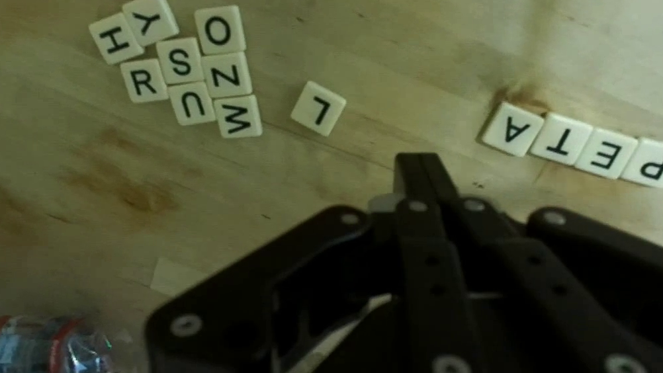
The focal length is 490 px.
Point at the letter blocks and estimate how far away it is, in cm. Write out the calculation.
Position in the image: (563, 140)
Opposite edges: (550, 160), (572, 119)
Apparent size = √((572 - 550)² + (160 - 119)²) = 47 px
Physical size ≈ 1.9 cm
Distance = focal length × physical size / apparent size = 490 × 1.9 / 47 = 19.8 cm
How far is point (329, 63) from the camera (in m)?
0.20
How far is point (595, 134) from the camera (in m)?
0.20
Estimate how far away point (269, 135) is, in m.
0.22
